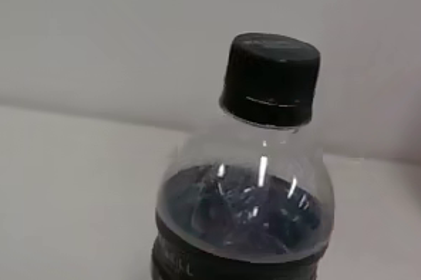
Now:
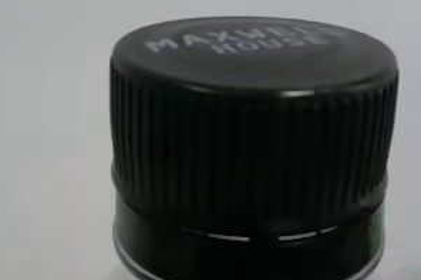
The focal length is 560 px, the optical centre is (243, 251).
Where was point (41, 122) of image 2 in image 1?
out of view
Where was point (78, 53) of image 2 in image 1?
out of view
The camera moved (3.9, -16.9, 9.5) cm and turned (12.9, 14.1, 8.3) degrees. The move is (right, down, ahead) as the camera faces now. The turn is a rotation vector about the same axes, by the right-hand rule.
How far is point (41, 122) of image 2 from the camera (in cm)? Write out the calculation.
Match in image 1: out of view, so can't triangulate
Depth: about 36.6 cm
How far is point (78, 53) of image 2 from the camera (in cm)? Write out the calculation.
Match in image 1: out of view, so can't triangulate
Depth: about 35.7 cm
